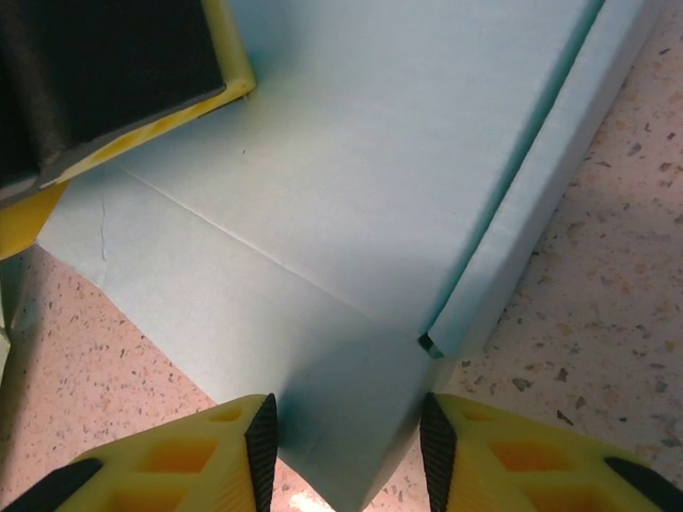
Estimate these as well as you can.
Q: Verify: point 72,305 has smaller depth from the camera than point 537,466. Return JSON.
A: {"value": false}
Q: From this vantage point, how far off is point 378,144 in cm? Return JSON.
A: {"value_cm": 9.3}
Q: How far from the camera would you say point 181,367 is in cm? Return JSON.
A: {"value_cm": 11.5}
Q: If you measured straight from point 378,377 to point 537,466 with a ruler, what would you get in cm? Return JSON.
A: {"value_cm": 3.2}
